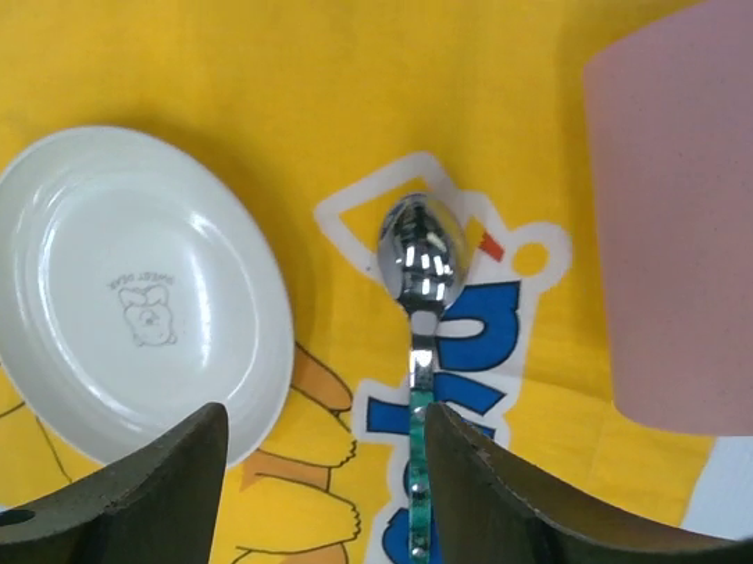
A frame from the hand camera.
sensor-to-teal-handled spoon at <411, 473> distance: 292 millimetres
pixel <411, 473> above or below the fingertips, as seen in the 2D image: below
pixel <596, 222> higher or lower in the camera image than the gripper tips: higher
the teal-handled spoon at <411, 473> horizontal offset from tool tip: right by 43 millimetres
